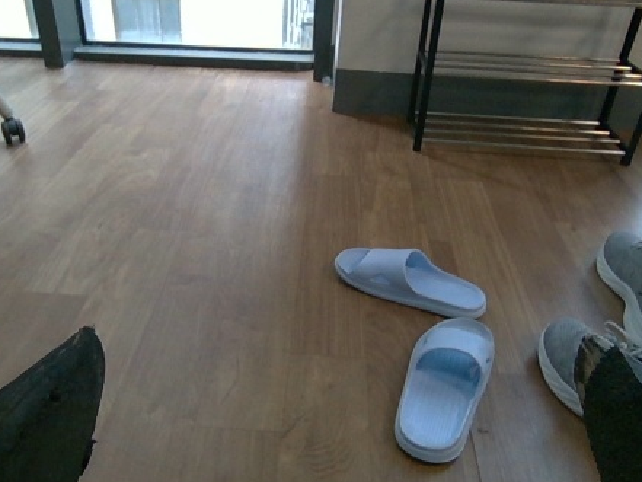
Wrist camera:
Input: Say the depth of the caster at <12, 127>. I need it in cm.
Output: 134.1
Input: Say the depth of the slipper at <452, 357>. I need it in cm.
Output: 73.2
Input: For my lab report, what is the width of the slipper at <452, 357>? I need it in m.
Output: 0.088
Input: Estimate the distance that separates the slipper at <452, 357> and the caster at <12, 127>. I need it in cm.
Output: 111.0
